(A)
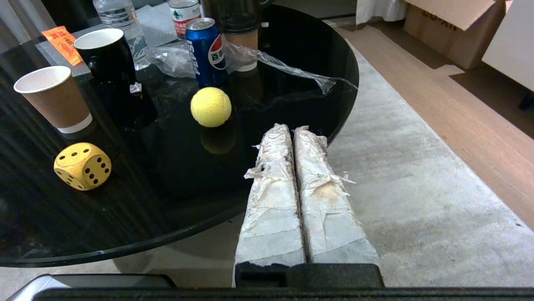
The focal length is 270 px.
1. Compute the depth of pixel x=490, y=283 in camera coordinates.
26.0 inches
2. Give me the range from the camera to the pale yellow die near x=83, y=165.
14.0 inches
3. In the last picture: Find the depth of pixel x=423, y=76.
52.0 inches
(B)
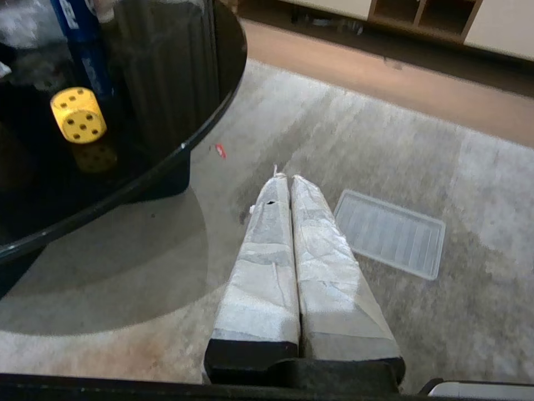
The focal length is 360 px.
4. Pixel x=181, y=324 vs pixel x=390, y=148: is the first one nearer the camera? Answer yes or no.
Yes
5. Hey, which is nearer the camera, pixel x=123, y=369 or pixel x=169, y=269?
Pixel x=123, y=369
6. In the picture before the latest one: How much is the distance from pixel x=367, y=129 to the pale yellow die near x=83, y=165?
36.8 inches
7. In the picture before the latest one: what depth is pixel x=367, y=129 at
40.9 inches
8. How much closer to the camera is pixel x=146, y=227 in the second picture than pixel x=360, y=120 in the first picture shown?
7.0 inches
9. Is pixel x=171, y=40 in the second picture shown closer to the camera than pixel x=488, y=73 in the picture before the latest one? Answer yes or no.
Yes
